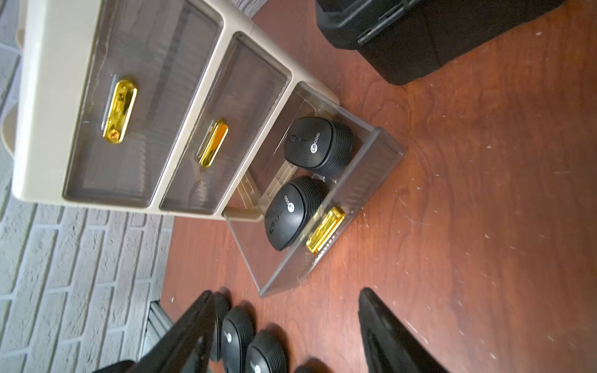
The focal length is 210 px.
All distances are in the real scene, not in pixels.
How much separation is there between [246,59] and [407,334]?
0.20 meters

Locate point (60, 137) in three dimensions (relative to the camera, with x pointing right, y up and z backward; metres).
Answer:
(-0.171, 0.032, -0.156)

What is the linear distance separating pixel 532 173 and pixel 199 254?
52.4 centimetres

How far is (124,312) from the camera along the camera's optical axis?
0.60m

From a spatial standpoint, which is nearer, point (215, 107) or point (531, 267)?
point (531, 267)

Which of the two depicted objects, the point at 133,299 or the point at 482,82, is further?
the point at 133,299

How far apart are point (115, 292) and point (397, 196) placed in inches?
29.99

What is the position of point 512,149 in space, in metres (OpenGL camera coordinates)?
(0.165, 0.024, -0.154)

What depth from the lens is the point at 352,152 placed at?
22.7 centimetres

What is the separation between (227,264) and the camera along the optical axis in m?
0.39

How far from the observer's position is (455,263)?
0.543ft

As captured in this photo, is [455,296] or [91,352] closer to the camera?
[455,296]

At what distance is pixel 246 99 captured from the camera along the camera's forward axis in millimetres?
206

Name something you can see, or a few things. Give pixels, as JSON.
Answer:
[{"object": "pulled-out bottom drawer", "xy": [365, 181]}]

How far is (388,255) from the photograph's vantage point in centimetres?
20.1

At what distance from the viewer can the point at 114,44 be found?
0.14 metres

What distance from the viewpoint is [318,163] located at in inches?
8.81

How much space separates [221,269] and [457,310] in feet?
1.18
